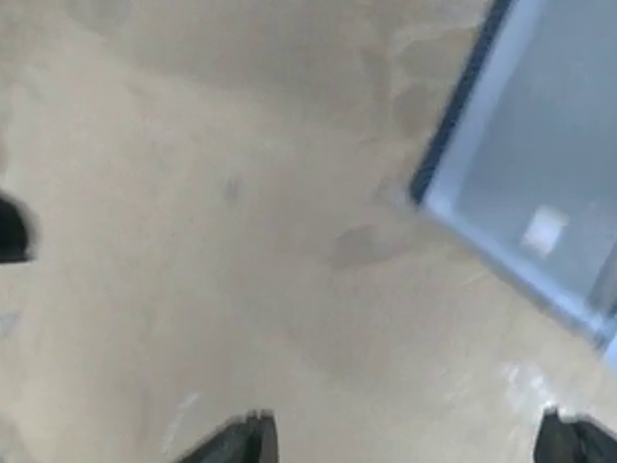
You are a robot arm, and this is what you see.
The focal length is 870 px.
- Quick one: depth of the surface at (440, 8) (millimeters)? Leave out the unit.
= 253
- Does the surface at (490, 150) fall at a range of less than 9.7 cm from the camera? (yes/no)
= No
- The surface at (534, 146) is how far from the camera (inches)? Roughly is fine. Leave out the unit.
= 9
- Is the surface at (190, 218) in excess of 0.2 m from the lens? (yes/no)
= Yes
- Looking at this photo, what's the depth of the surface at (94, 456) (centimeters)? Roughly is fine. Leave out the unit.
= 40
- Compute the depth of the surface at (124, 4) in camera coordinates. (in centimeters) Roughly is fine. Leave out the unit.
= 37
